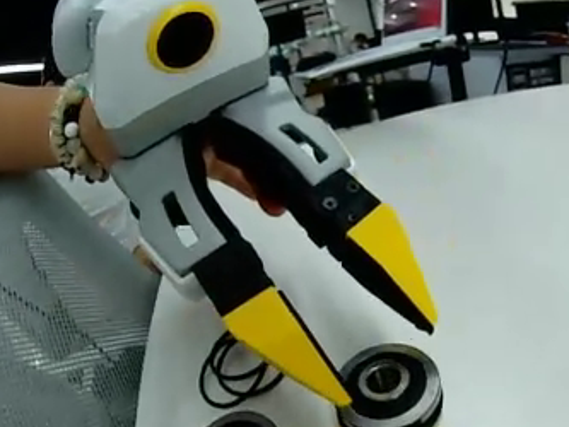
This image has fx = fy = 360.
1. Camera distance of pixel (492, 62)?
152.0 centimeters
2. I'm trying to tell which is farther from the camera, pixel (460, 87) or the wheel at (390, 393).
pixel (460, 87)
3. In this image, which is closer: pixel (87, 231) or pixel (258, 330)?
pixel (258, 330)
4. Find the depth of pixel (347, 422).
11.3 centimeters
